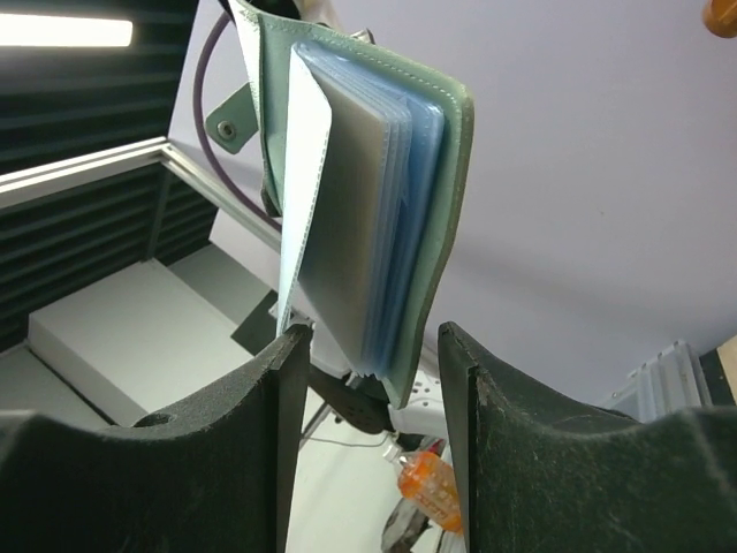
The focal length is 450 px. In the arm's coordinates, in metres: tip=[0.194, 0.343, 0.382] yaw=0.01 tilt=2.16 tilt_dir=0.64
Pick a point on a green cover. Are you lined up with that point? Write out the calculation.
Green cover: at (267, 35)
Going straight down, the gripper lands at: (372, 330)
Gap right in the image ≈ 0.054 m, after correcting for the viewing angle (in raw pixels, the point is left of the landing spot)
Gap up in the image ≈ -0.015 m, after correcting for the viewing angle (in raw pixels, the point is above the landing spot)
Image right, in the arm's axes = (cos(yaw), sin(yaw)) = (cos(0.01), sin(0.01)) = (1.000, 0.010)
Image up, in the arm's axes = (-sin(yaw), cos(yaw)) = (-0.010, 1.000)
Move = gap right × image right + gap up × image up = 0.054 × (1.000, 0.010) + (-0.015) × (-0.010, 1.000) = (0.054, -0.014) m
Goal = tip + move = (0.194, 0.343) + (0.054, -0.014) = (0.248, 0.329) m
Length of the move = √(0.054² + (-0.014)²) = 0.056 m
Lined up (within 0.02 m)? 0.056 ≥ 0.02, so no
